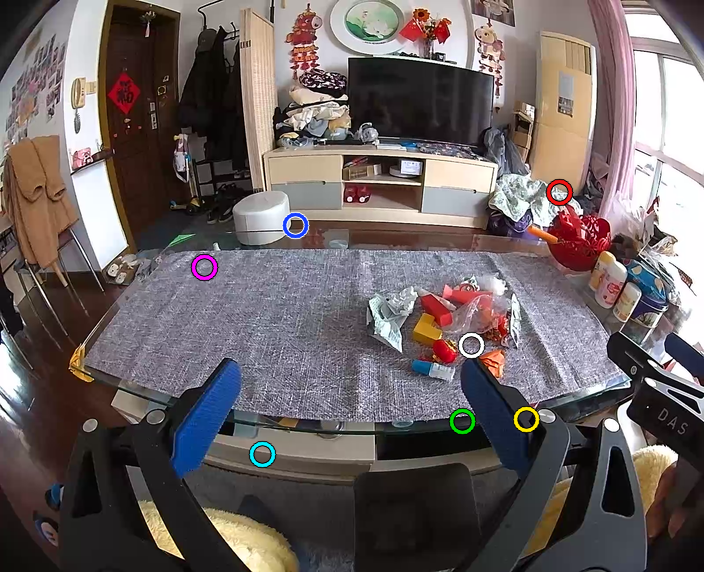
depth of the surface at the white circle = 38 cm
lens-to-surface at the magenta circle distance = 55 cm
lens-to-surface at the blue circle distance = 168 cm
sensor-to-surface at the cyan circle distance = 39 cm
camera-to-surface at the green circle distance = 28 cm
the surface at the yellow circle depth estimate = 6 cm
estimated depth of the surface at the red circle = 137 cm
